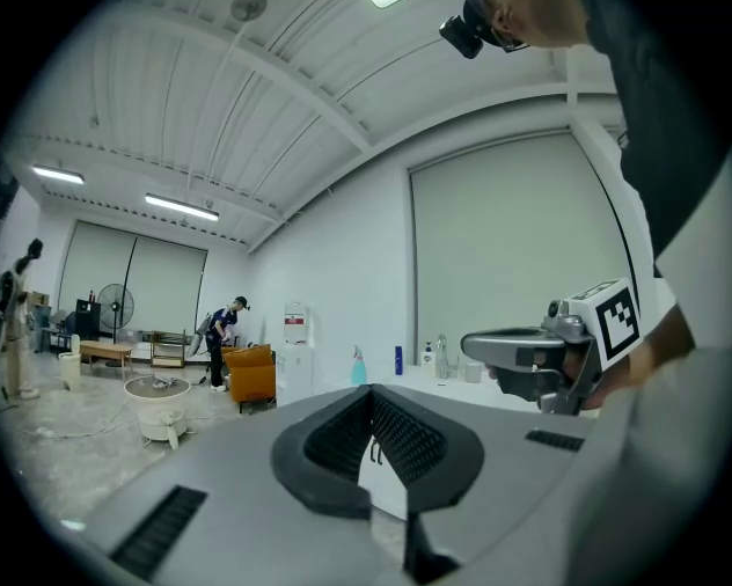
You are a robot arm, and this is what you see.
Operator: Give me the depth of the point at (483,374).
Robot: Approximately 0.789 m.
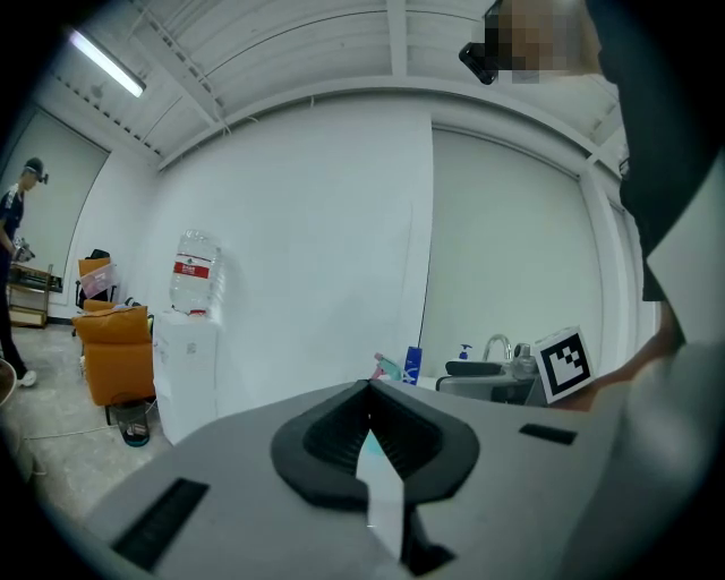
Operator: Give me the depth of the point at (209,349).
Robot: Approximately 0.712 m.
